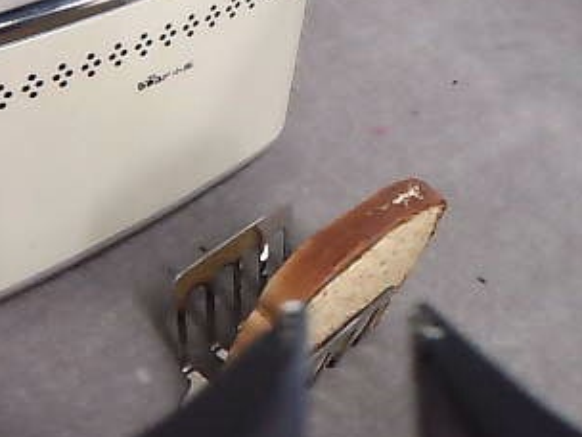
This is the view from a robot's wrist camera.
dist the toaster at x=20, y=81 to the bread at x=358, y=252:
15.2 cm
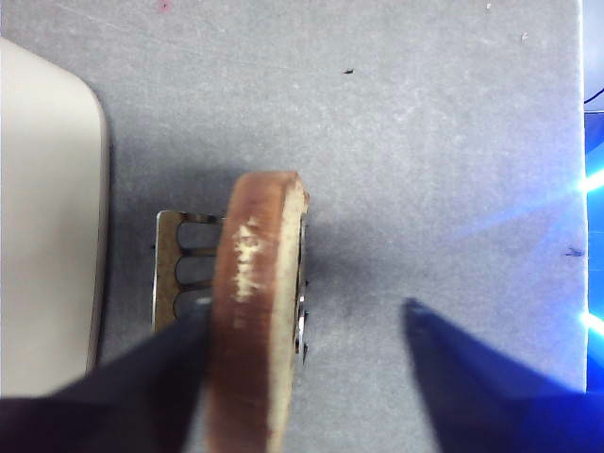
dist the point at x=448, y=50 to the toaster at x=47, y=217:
23.9 cm
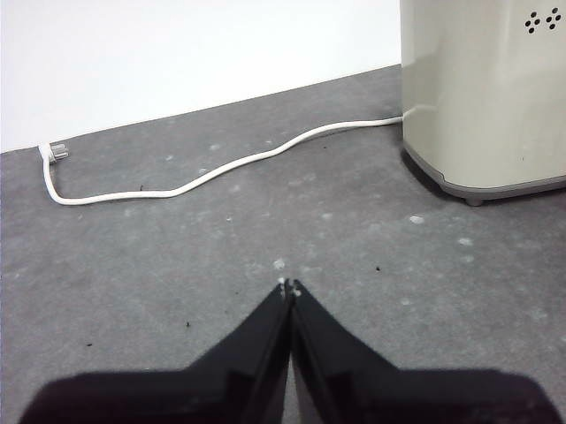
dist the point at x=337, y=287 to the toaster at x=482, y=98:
17.3 cm
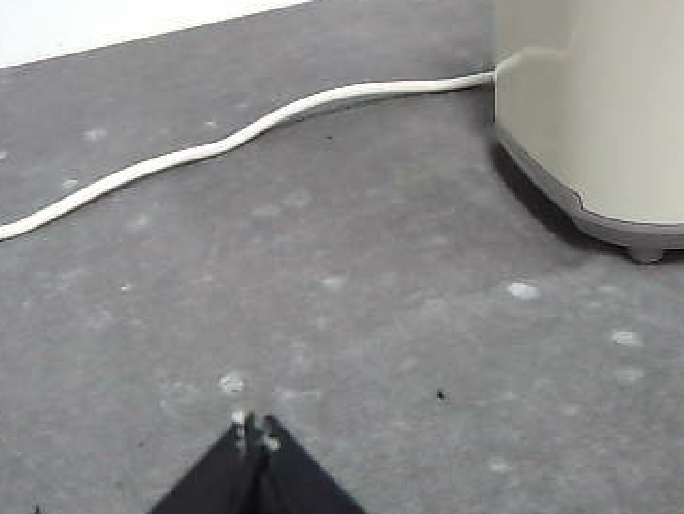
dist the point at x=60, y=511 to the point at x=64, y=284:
14.7 cm
